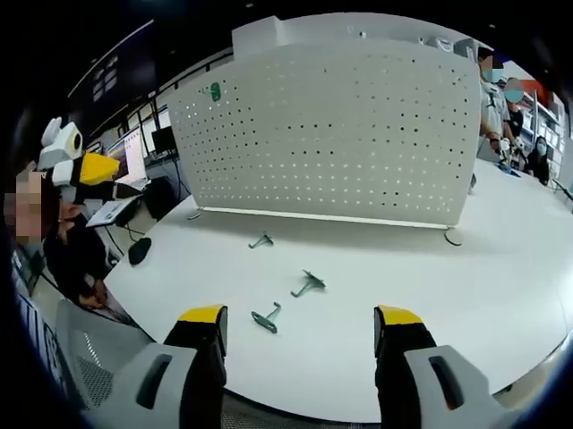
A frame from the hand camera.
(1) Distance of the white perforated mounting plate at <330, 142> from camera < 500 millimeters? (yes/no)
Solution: yes
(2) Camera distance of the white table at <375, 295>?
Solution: about 247 millimeters
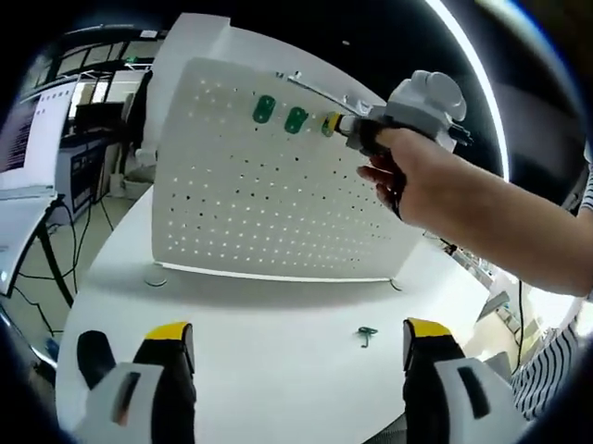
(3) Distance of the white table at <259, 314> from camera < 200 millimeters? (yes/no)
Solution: no
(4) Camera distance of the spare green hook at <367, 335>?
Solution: about 353 millimeters
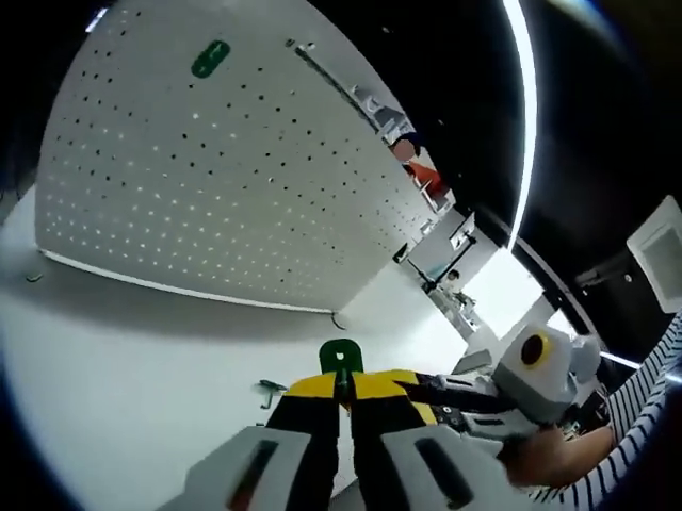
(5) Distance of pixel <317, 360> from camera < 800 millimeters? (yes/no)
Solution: yes
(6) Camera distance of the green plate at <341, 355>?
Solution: about 128 millimeters
